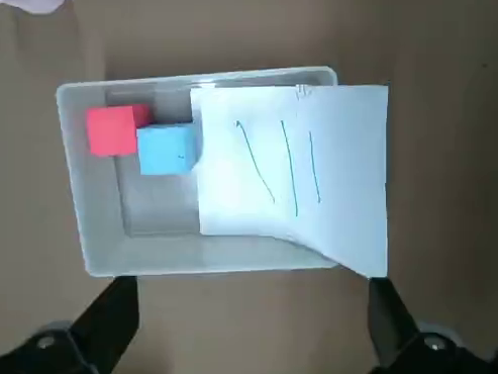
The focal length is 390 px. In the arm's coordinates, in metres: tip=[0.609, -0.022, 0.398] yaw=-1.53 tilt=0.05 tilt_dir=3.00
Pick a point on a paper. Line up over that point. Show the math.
Paper: at (291, 166)
Spot straight below the gripper: (277, 143)
Offset right in the picture ~ 0.020 m
Offset up in the picture ~ -0.032 m
Picture right, in the arm's axes = (cos(yaw), sin(yaw)) = (cos(-1.53), sin(-1.53)) = (0.041, -0.999)
Picture up, in the arm's axes = (-sin(yaw), cos(yaw)) = (0.999, 0.041)
Move = offset right * picture right + offset up * picture up = 0.020 * (0.041, -0.999) + (-0.032) * (0.999, 0.041) = (-0.031, -0.021) m
Goal = tip + move = (0.609, -0.022) + (-0.031, -0.021) = (0.578, -0.043) m
Length of the move = sqrt((-0.031)**2 + (-0.021)**2) = 0.037 m
Lined up before moving (within 0.02 m)? 0.037 >= 0.02, so no
